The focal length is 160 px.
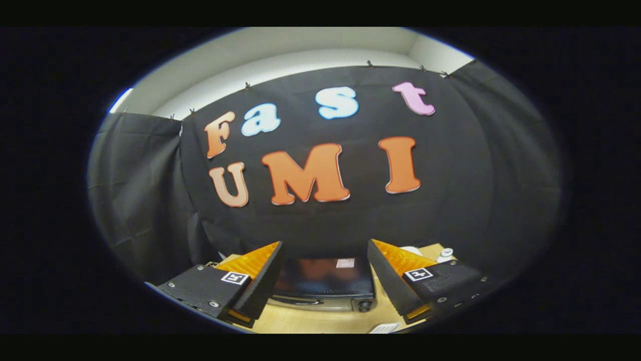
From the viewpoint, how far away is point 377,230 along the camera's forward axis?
61.5 cm

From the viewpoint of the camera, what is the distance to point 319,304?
332 mm

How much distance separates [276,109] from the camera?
1.908 feet

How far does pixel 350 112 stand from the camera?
54.6 cm

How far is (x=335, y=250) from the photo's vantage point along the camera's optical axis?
657 mm

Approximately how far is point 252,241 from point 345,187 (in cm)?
56.6

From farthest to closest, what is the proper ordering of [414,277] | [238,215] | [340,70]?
[238,215], [340,70], [414,277]

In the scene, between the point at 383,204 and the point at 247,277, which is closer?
the point at 247,277

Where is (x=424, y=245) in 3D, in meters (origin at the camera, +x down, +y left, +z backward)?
(0.314, -0.468, -0.615)

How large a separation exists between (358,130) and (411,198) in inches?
14.02

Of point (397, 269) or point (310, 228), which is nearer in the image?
point (397, 269)

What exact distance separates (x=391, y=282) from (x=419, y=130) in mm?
623

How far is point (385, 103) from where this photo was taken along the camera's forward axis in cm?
51.0

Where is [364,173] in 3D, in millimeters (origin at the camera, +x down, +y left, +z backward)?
(-58, -148, -579)

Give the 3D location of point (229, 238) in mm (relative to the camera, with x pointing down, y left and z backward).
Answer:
(338, 541, -781)

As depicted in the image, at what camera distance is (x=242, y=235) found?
29.51 inches

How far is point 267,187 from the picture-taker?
2.162 feet

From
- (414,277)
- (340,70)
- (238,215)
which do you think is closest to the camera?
(414,277)

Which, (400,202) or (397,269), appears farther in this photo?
(400,202)

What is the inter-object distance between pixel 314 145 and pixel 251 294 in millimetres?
580

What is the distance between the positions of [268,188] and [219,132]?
16.66 inches

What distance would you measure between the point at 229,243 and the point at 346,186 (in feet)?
2.496

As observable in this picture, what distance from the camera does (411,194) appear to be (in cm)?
57.1
